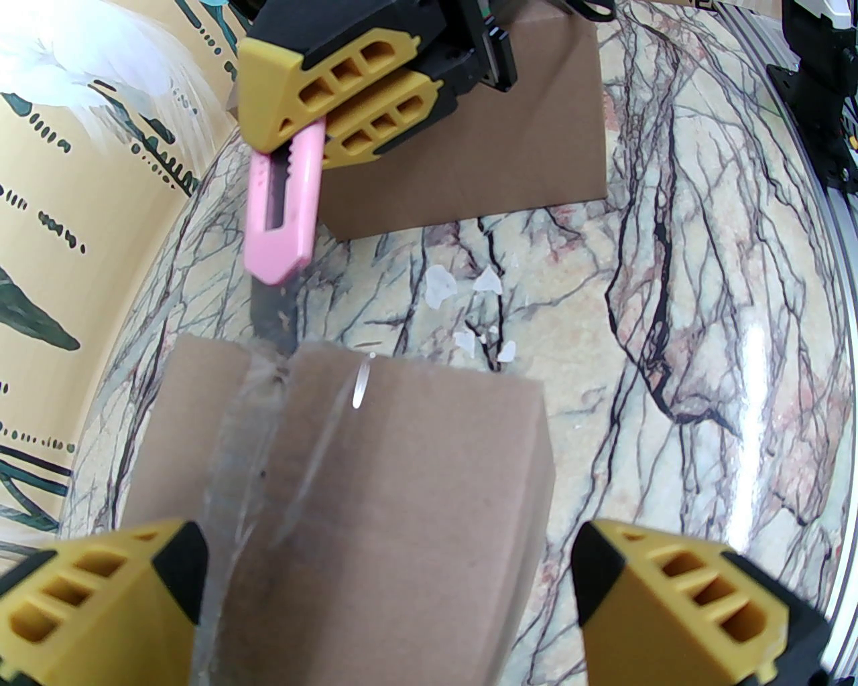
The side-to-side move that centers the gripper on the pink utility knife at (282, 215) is 0.026 m to the left.
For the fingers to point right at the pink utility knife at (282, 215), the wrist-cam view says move up.
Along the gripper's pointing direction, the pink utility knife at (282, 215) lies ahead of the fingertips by 0.079 m.
